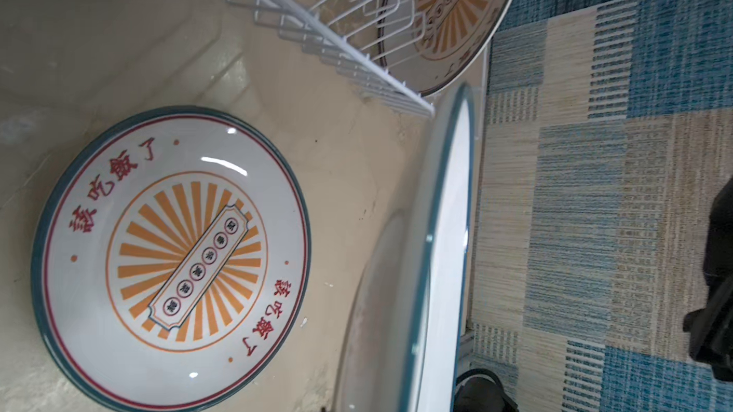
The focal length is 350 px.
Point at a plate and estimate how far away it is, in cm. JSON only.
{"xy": [170, 266], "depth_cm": 24.7}
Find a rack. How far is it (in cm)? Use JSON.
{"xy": [329, 0], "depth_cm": 35.8}
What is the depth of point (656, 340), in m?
0.617
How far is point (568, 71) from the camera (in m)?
0.708
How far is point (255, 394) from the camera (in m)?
0.327
